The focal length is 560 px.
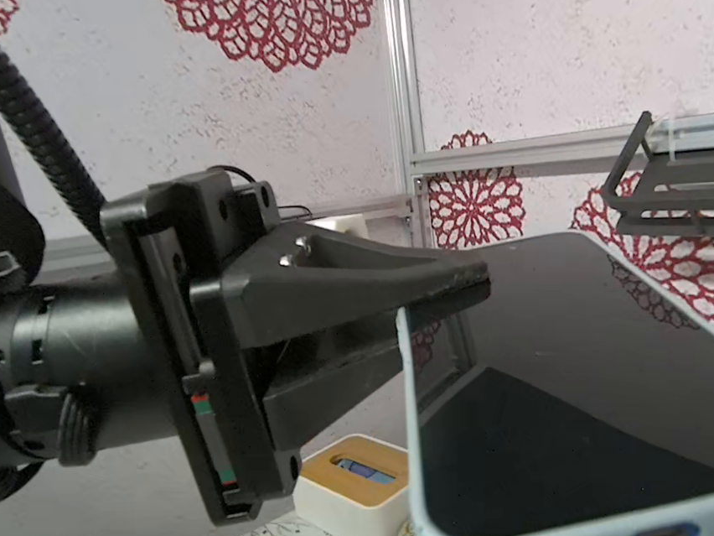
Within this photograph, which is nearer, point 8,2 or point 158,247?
point 158,247

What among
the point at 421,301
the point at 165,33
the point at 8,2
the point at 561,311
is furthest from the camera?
the point at 165,33

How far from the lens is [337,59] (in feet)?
2.817

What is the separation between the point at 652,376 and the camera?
0.366ft

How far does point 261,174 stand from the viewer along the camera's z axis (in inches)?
31.76

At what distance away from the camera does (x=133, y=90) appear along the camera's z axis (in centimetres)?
72.4

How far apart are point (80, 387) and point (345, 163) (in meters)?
0.717

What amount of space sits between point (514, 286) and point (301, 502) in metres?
0.643

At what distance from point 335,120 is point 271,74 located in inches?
4.22

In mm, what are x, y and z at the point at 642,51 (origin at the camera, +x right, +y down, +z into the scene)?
(306, -217, 569)

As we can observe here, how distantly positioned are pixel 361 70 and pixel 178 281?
767 mm

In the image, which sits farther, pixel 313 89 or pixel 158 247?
pixel 313 89

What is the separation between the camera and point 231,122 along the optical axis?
0.783m

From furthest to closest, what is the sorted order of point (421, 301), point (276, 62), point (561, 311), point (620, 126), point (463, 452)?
point (276, 62) > point (620, 126) > point (421, 301) > point (561, 311) > point (463, 452)

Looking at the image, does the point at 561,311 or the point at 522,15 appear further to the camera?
the point at 522,15

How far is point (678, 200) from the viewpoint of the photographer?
43.6 cm

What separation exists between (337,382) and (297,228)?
2.23 inches

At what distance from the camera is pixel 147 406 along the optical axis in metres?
0.182

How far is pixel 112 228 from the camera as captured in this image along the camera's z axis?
0.160 meters

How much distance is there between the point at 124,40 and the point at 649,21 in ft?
1.924

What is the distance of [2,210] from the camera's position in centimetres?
20.4

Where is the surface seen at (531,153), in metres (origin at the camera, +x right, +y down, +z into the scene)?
(0.224, -0.136, 0.694)

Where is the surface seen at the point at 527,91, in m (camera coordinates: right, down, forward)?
(0.223, -0.213, 0.710)
